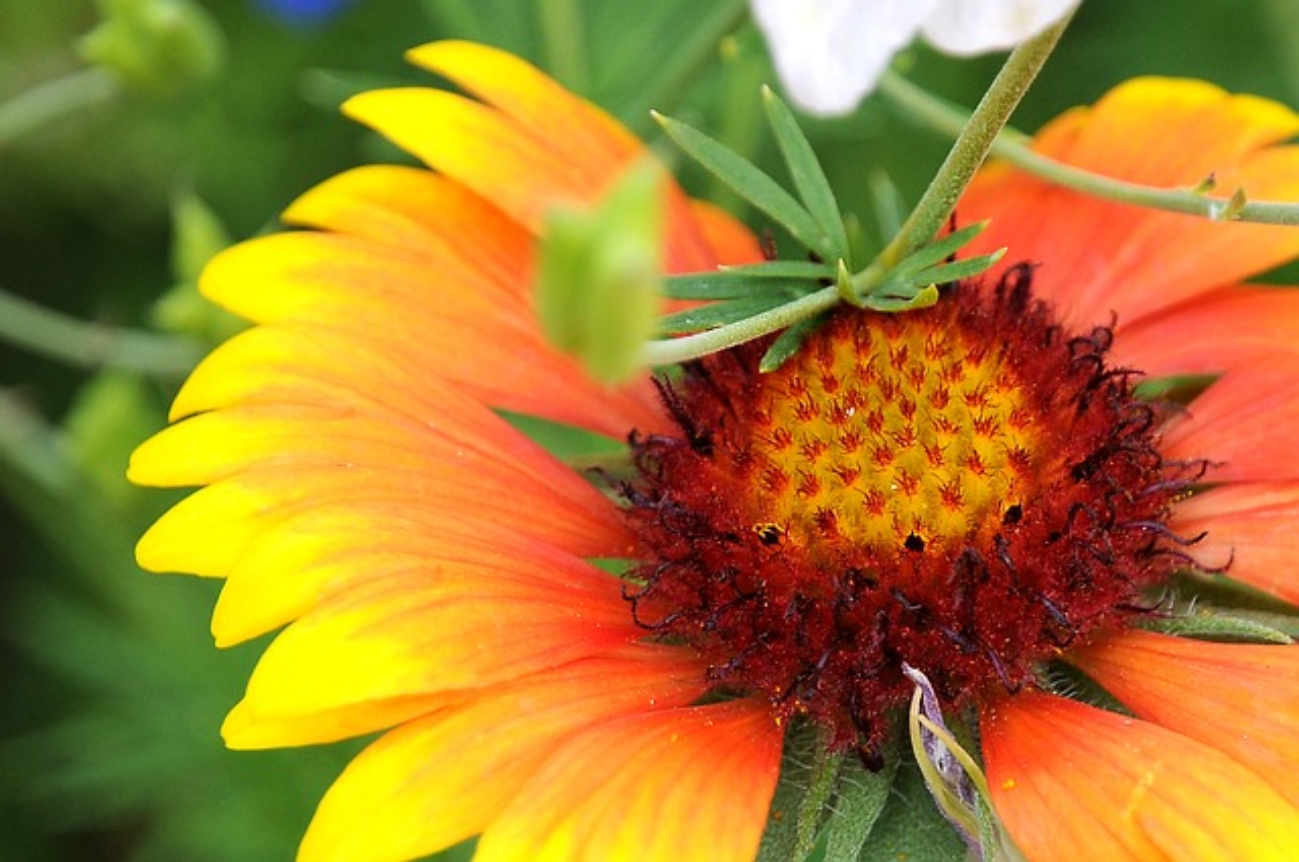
(1) Work out how long the narrow green leaf at (x=749, y=183) is.
Solution: 0.011 m.
(2) Tell me the distance from the camera to the dark red disc florets.
Solution: 0.143 m.
(3) The orange petal at (x=419, y=325) — how wide is it in reality?
Solution: 0.010 m.
(4) Which is further off, the orange petal at (x=419, y=325) or the yellow petal at (x=425, y=645)?
Solution: The orange petal.
(5) Need to know how long the dark red disc florets is before moving on.
Solution: 0.030 m.
